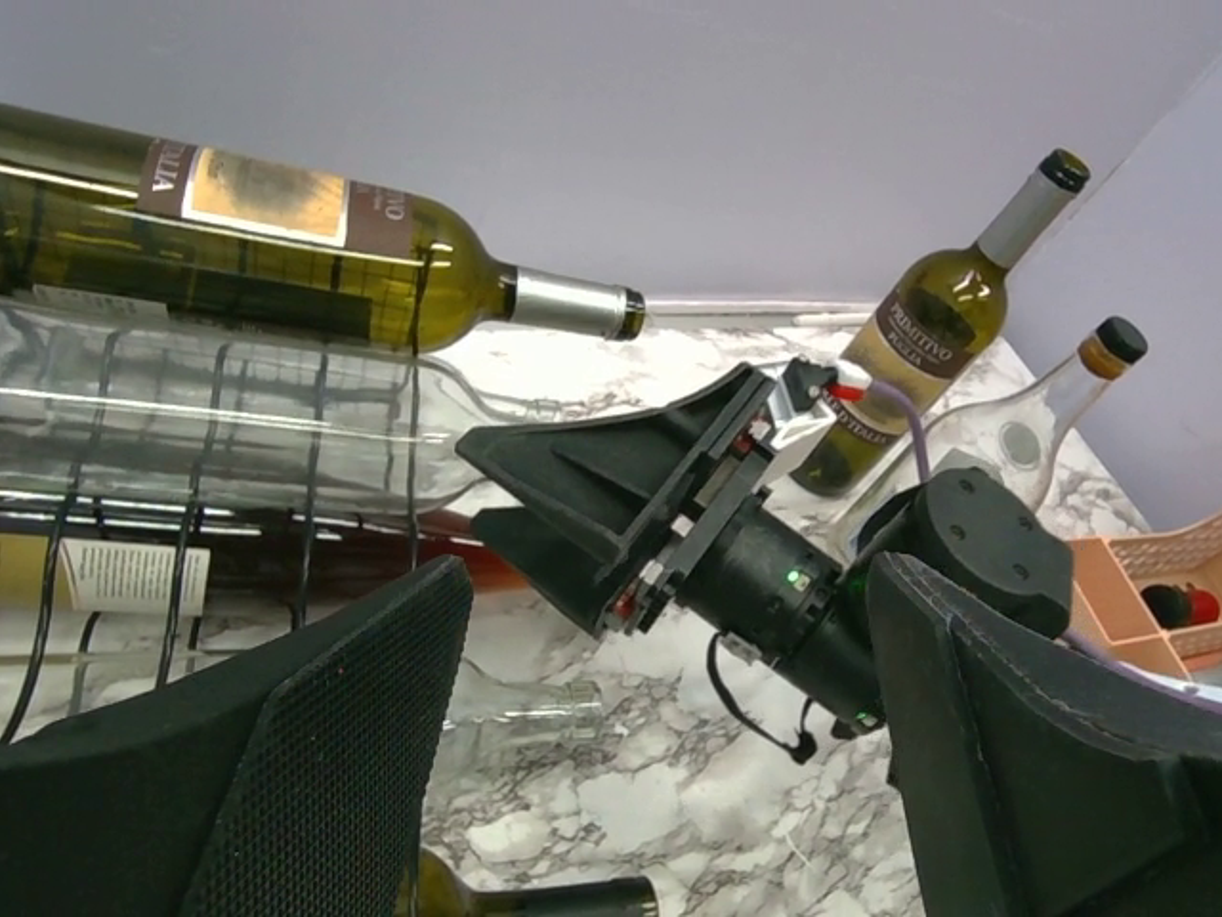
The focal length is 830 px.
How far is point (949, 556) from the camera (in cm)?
28.6
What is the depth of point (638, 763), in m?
0.455
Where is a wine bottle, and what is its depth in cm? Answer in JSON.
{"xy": [71, 211], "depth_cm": 31.2}
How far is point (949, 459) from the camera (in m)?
0.528
